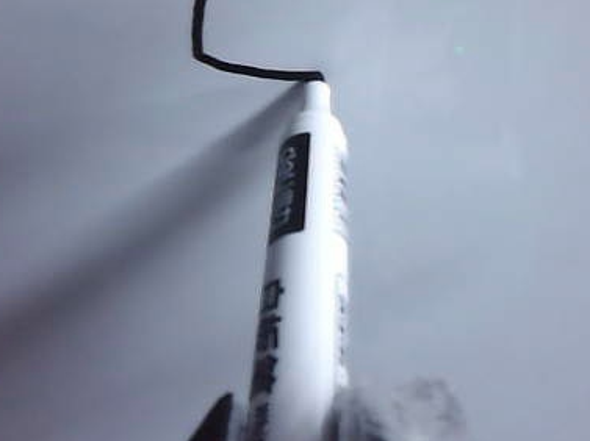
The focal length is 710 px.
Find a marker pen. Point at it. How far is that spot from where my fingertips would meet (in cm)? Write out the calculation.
Where the fingertips would meet: pixel (296, 409), depth: about 9.6 cm
Marker pen: pixel (299, 368), depth: about 10.0 cm
Forward = object depth - fingertip depth = 10.0 - 9.6 = 0.4 cm
Right of the fingertips: about 0.0 cm
Down from the fingertips: about -0.4 cm
Distance = sqrt(forward^2 + right^2 + down^2) = sqrt(0.4^2 + 0.0^2 + (-0.4)^2) = 0.6 cm
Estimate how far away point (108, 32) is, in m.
0.17
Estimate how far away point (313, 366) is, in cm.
10.1
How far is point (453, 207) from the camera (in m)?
0.19
